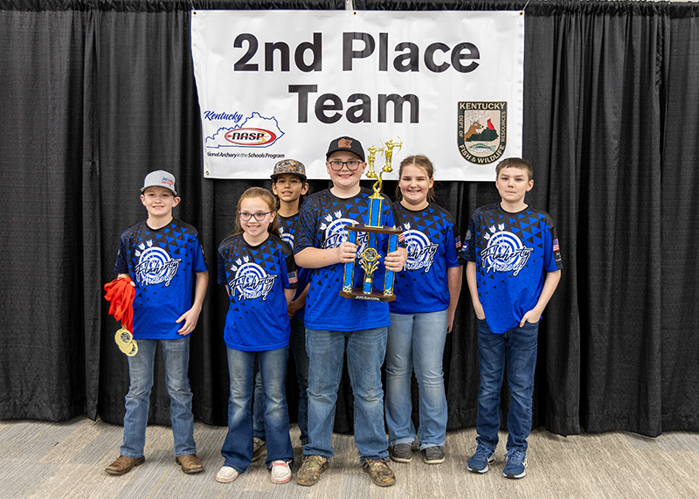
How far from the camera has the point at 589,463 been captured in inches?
95.9

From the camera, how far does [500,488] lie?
7.21 feet

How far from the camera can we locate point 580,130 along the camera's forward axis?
8.95 ft

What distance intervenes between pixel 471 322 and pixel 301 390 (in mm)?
979

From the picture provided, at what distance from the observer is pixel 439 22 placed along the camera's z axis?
2689 millimetres

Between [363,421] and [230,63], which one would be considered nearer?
[363,421]

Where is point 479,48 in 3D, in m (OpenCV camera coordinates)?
(0.69, -1.06, 2.70)

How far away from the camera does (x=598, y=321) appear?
2742 millimetres

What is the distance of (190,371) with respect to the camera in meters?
2.86

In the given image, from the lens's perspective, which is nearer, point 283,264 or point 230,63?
point 283,264

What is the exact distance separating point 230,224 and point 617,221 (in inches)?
83.5

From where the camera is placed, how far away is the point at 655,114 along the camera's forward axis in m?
2.68

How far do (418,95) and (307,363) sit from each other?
1506 mm

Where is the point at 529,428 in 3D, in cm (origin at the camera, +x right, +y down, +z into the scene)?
(82, 81, 231)

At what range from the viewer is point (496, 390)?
235 cm

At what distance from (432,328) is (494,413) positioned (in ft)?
1.60

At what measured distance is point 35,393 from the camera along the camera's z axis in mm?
2865

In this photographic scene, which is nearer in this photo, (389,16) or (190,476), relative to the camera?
(190,476)

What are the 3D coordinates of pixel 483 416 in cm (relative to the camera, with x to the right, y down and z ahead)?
(63, 78, 238)

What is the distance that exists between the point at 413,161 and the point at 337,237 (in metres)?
0.54

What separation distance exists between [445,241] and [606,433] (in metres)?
1.45
